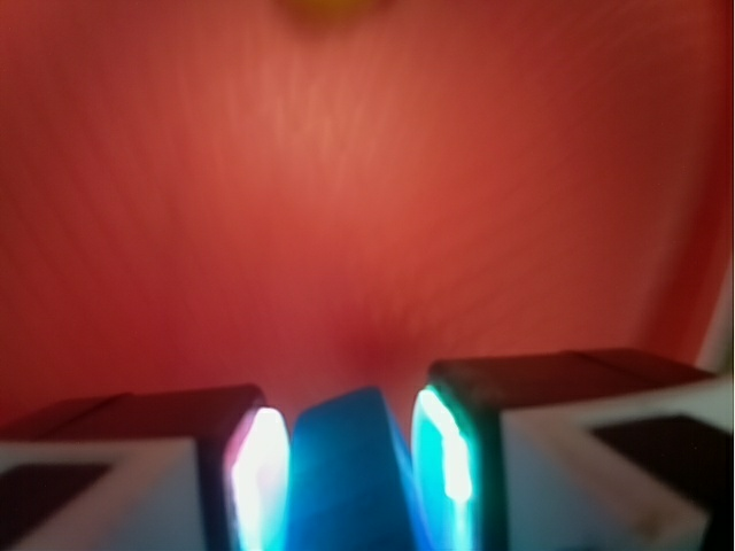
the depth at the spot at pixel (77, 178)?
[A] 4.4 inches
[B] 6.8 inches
[A] 4.4 inches
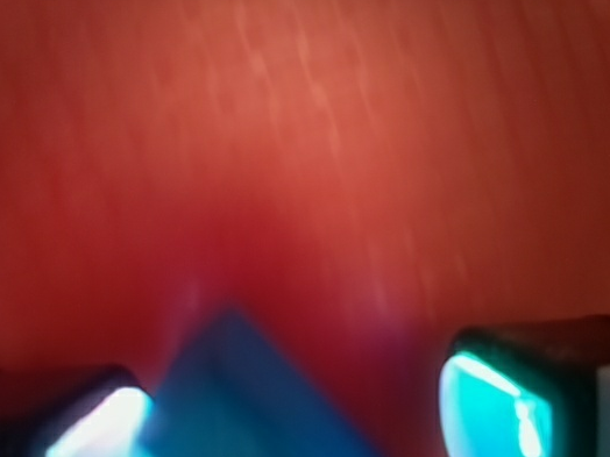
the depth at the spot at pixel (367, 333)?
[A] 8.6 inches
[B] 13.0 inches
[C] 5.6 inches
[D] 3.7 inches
[D] 3.7 inches
